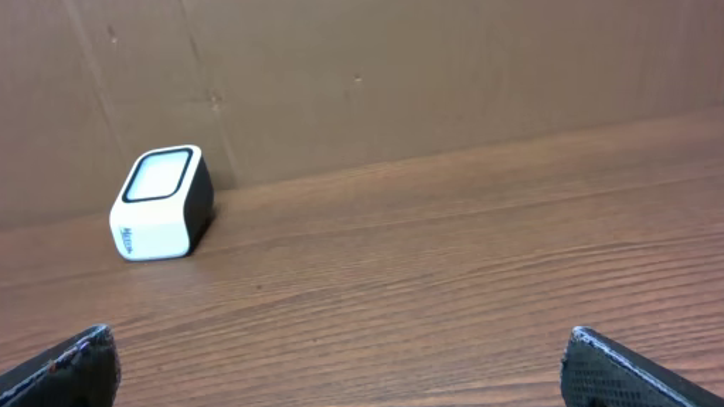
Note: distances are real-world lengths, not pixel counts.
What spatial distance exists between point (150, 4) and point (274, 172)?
26.2 centimetres

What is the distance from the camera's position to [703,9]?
562 millimetres

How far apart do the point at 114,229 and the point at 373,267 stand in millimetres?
289

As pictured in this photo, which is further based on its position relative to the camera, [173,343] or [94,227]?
[94,227]

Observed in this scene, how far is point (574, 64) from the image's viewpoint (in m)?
0.586

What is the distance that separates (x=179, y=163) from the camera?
1.730 ft

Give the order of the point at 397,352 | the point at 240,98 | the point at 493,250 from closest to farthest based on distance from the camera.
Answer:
1. the point at 397,352
2. the point at 493,250
3. the point at 240,98

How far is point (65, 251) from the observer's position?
56.0 cm

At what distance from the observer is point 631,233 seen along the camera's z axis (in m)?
0.412

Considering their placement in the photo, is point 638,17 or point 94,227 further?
point 94,227

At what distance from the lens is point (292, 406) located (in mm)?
310

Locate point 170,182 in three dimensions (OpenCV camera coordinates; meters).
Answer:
(-0.216, -0.024, 0.506)

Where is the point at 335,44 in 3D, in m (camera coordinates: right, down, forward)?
(-0.034, -0.198, 0.564)

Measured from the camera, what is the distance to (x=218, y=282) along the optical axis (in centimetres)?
44.6

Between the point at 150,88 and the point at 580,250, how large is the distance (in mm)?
533

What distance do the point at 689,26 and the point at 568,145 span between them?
20.3cm

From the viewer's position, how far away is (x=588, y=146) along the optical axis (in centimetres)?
57.3

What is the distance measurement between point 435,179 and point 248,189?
256 millimetres

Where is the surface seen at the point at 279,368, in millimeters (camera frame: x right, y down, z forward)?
(-61, 120, 339)

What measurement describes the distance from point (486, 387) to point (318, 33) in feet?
1.434

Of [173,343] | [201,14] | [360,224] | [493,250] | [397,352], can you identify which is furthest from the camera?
[201,14]

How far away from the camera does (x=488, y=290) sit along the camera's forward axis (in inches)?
14.90

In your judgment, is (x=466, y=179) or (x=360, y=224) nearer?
(x=360, y=224)
